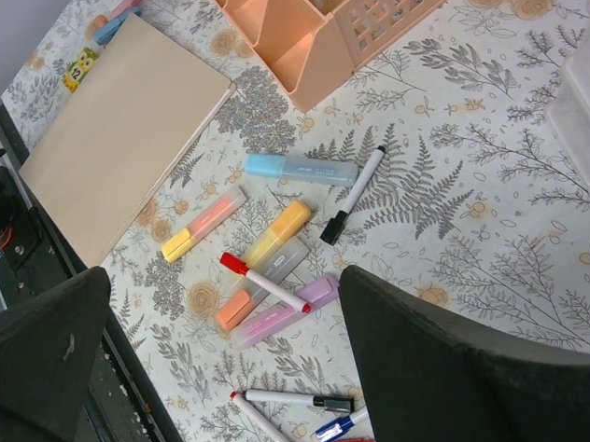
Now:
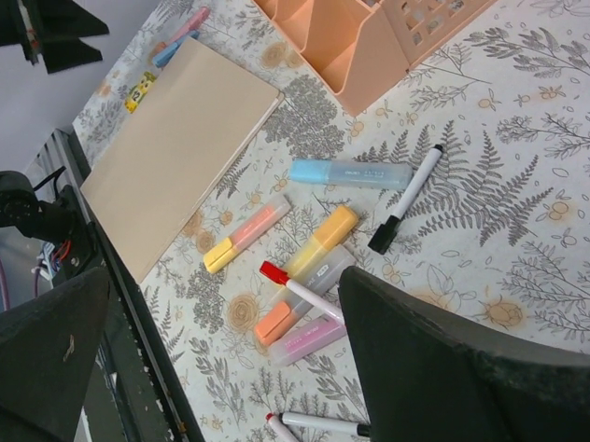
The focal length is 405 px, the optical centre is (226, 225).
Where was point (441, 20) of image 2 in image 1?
[384, 27]
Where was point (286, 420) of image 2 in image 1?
[248, 396]
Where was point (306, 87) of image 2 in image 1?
[258, 79]
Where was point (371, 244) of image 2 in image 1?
[322, 236]
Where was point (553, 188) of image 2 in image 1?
[473, 190]
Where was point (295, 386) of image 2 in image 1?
[256, 366]
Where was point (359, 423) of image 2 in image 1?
[315, 395]
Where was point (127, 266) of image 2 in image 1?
[78, 254]
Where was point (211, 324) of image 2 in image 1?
[172, 311]
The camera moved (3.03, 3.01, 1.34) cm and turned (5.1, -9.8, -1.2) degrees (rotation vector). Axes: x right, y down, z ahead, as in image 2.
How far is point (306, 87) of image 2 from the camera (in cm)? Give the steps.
In image 1: (258, 79)
Lens distortion: small
With the camera's turn undone = (258, 79) rotated by (-5.1, 9.8, 1.2) degrees = (330, 116)
Parallax in y = 116 - 87 = 29 px
Pixels from centre = 116 - 225 = -109 px
Depth = (focal length * move down - pixels from centre * move ahead) / parallax = (405 * 3.01 - (-109) * 1.34) / 29 = (1219.05 - (-146.06)) / 29 = 1365.11 / 29 = 47.1 cm
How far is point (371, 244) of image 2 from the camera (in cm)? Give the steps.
In image 1: (322, 236)
Lens distortion: small
With the camera's turn undone = (322, 236) rotated by (-5.1, 9.8, 1.2) degrees = (399, 277)
Parallax in y = 277 - 244 = 33 px
Pixels from centre = 277 - 225 = 52 px
Depth = (focal length * move down - pixels from centre * move ahead) / parallax = (405 * 3.01 - 52 * 1.34) / 33 = (1219.05 - 69.68) / 33 = 1149.37 / 33 = 34.8 cm
